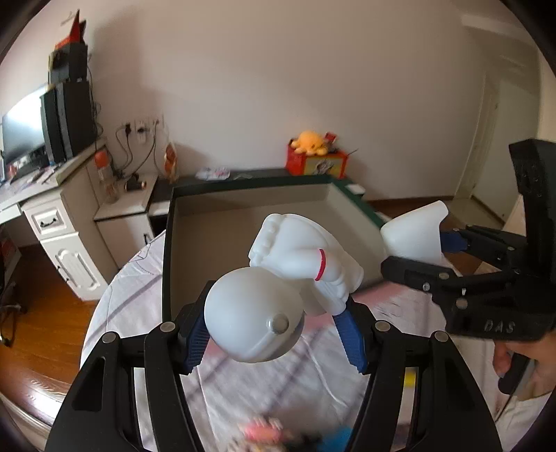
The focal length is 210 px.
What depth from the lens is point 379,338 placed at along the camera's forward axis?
67mm

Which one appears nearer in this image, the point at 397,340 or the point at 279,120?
the point at 397,340

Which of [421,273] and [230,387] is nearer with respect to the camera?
[421,273]

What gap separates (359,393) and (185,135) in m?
1.24

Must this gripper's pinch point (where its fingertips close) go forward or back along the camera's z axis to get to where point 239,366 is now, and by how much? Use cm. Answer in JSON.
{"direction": "forward", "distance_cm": 3.3}

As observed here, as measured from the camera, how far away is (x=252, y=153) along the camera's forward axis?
3.996ft

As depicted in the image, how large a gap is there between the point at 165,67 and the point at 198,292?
1.14 metres

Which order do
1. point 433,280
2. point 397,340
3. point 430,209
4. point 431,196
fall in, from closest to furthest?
point 397,340 < point 433,280 < point 430,209 < point 431,196

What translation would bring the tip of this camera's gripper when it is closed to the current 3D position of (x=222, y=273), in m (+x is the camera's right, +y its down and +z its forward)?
(-0.059, 0.018, 0.112)

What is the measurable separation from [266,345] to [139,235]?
102.8 cm

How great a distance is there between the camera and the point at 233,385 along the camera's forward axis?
5.83 inches

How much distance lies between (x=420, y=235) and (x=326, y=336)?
0.446 feet

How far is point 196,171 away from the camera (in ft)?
3.86

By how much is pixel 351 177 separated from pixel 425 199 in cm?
133.0

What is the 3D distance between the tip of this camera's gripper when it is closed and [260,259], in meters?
0.04

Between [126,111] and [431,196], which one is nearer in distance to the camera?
[126,111]

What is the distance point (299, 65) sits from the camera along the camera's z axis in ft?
3.13

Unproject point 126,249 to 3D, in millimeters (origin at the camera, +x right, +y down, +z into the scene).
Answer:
(-744, 106, 904)

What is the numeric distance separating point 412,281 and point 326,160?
3.777 ft

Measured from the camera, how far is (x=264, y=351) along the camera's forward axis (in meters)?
0.07

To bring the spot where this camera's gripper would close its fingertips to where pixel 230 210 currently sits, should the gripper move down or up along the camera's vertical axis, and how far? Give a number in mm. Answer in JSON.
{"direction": "up", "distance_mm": 65}

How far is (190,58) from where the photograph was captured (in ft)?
2.54

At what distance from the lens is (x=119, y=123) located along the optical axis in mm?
834

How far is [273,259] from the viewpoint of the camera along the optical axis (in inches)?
3.48

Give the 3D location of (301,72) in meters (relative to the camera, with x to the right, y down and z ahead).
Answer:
(0.163, -0.895, 0.984)

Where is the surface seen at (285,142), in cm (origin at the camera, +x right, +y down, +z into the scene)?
(7.8, -52.6, 123.6)

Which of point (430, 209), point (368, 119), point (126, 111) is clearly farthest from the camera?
point (368, 119)
